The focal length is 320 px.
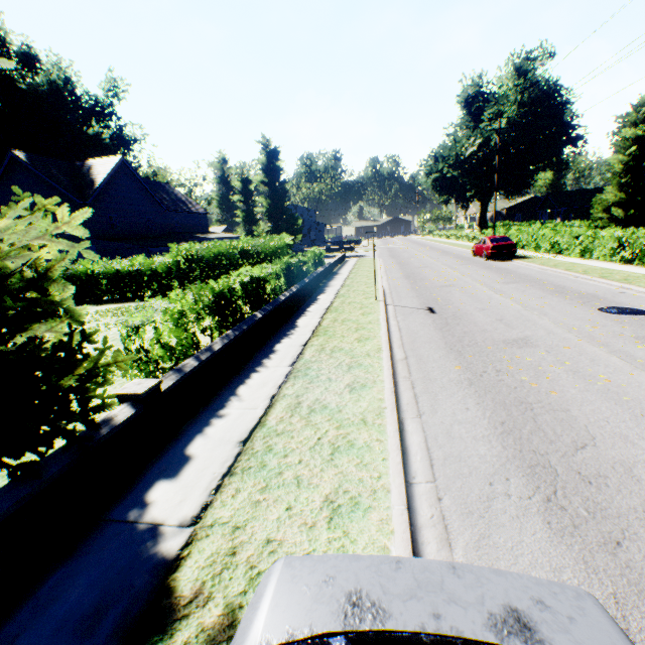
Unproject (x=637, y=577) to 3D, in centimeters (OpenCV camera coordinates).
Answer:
(251, 203, 257)

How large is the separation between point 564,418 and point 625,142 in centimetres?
4023

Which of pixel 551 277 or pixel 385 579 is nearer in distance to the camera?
pixel 385 579

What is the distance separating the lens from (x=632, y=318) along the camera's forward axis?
8.54 meters

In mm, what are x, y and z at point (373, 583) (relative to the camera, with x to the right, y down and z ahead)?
(240, 1227, 1519)

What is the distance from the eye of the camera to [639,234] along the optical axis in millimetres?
15289

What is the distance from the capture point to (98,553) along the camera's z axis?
3049 mm

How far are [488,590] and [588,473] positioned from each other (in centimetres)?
313

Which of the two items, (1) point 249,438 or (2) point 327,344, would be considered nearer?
(1) point 249,438

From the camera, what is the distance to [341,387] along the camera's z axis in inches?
232

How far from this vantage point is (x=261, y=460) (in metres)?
4.14

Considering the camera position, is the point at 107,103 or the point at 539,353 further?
the point at 107,103

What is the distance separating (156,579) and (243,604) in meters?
0.84

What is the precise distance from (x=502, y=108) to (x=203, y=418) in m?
53.7

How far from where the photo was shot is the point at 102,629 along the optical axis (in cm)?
243

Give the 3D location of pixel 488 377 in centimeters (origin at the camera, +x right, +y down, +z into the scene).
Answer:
(310, 103, 604)

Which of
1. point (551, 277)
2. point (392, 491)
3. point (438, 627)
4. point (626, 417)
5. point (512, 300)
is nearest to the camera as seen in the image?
point (438, 627)

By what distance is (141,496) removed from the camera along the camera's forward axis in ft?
12.2

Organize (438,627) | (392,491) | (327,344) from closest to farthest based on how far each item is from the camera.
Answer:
(438,627)
(392,491)
(327,344)

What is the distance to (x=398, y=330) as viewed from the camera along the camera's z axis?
30.6 ft

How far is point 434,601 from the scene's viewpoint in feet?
4.70

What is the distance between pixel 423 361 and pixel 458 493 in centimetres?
371

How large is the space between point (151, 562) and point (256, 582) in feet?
3.38
